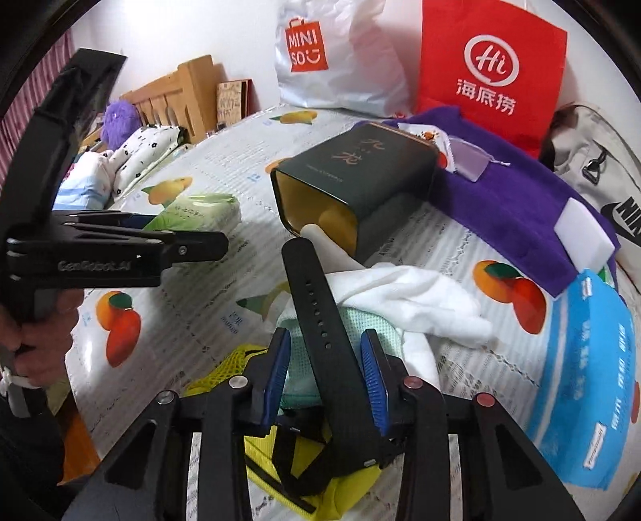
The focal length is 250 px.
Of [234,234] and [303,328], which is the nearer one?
[303,328]

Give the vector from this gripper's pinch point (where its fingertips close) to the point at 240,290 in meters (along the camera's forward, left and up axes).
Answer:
(0.045, 0.063, 0.023)

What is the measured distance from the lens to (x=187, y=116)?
78.6 centimetres

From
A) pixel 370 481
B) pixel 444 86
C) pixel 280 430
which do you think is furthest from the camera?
pixel 444 86

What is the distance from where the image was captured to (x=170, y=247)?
10.8 cm

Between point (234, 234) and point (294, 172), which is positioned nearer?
point (294, 172)

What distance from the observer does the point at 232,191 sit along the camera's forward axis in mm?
245

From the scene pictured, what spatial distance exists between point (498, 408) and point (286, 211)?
0.599 ft

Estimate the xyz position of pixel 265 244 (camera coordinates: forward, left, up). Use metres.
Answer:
(0.199, 0.050, 0.024)

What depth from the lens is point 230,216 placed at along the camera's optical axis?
180mm

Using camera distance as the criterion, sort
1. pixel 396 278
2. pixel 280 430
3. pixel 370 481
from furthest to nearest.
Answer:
pixel 396 278
pixel 280 430
pixel 370 481

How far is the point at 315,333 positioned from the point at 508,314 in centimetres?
15.4

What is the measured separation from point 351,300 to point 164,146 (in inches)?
46.80

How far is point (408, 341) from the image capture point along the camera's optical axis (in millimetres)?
117

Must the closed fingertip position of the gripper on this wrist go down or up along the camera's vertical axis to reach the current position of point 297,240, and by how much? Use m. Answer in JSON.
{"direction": "up", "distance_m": 0.057}

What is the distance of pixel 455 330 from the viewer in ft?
0.394

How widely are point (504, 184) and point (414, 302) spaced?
0.829 ft

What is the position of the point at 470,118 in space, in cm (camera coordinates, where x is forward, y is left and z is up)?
(28.8, -23.2, 24.7)

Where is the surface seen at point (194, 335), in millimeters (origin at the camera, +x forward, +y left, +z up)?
(153, 92, -44)

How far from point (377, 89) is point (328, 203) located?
31.4cm

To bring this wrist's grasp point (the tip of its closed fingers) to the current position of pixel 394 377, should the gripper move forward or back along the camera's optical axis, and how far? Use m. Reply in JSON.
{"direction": "back", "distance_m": 0.052}

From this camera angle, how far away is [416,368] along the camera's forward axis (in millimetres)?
105

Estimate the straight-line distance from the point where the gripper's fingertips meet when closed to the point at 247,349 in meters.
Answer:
0.048

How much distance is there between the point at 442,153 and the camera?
9.16 inches

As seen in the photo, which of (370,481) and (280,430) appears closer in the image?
(370,481)

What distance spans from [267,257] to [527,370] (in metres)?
0.222

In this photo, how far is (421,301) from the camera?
0.419 ft
